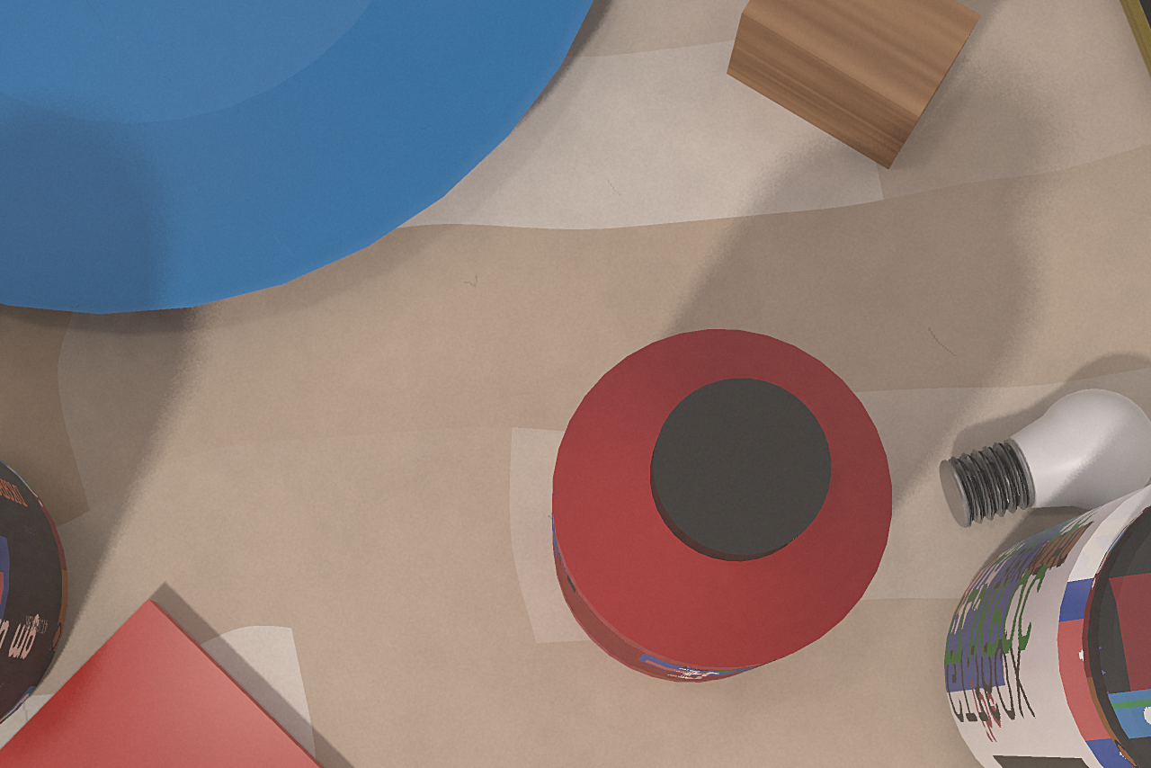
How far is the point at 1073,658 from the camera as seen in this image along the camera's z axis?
362mm

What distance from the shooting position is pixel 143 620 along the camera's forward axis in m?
0.47

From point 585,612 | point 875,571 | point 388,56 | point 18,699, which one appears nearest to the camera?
point 875,571

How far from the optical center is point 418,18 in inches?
19.48

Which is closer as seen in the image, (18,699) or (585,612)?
(585,612)

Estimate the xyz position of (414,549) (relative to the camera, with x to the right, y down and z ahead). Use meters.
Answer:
(-0.038, 0.039, 0.481)

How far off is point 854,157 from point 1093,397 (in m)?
0.08

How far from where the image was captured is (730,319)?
0.49 metres

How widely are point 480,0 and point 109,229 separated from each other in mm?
104

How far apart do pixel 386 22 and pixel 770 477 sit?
0.20 m

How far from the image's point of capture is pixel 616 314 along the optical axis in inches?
19.33

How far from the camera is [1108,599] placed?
0.35 meters

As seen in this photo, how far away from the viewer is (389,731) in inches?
18.65

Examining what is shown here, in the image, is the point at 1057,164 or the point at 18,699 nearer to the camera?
the point at 18,699

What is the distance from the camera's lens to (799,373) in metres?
0.38

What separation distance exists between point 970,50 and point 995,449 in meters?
0.10

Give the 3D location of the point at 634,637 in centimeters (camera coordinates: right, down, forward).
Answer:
(1.1, 4.7, 38.0)

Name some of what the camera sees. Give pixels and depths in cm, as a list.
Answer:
- block (852,63): 45.8 cm
